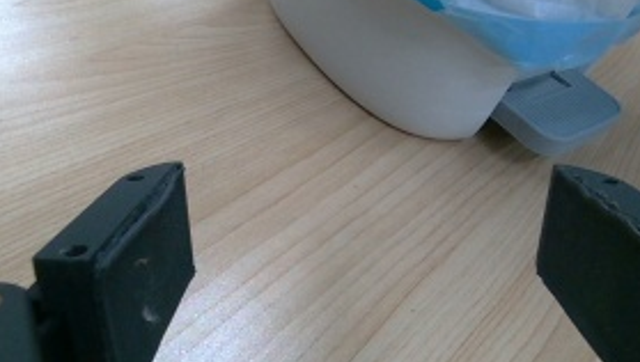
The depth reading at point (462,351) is 0.175 m.
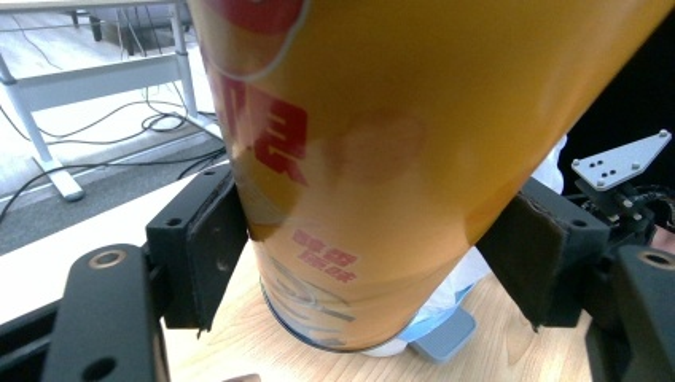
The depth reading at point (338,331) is 0.100 m.
